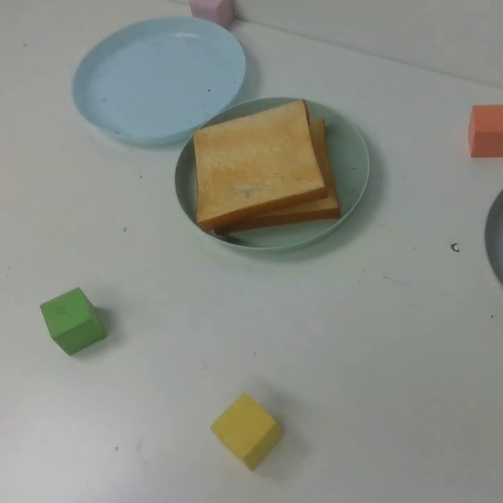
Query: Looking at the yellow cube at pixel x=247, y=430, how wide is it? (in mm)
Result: About 44mm.
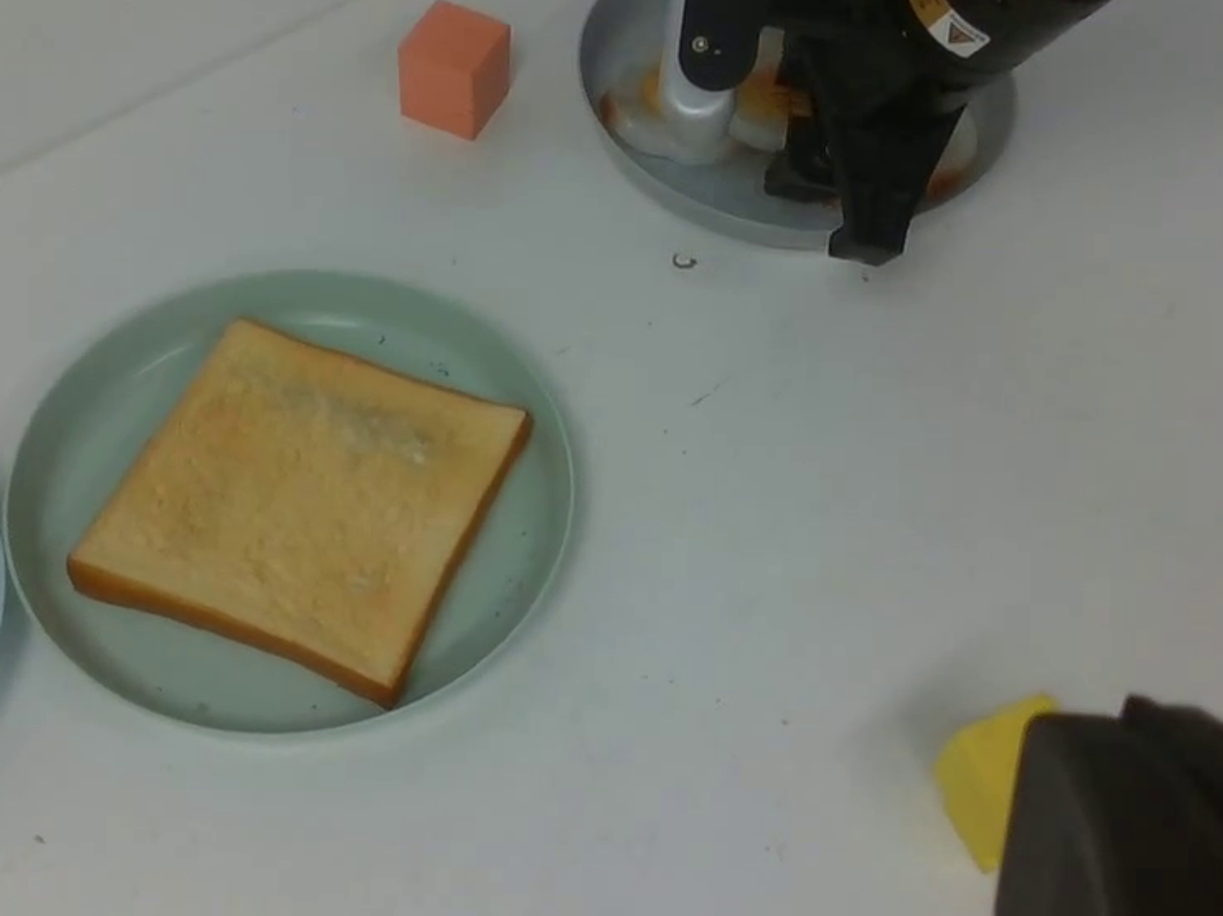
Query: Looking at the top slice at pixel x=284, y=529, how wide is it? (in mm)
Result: About 113mm.
